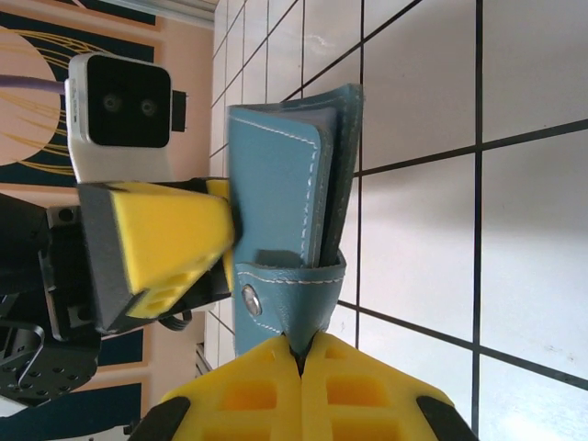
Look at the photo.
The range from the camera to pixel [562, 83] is 0.147 m.
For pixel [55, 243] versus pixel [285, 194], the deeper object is pixel [55, 243].
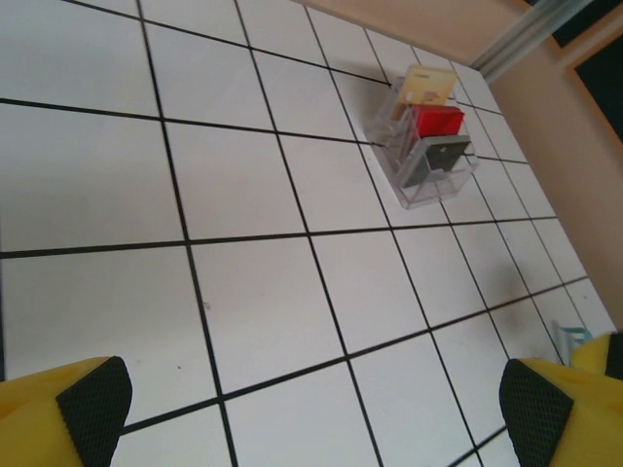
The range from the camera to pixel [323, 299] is 0.295 m.
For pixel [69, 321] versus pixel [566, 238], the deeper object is pixel [566, 238].
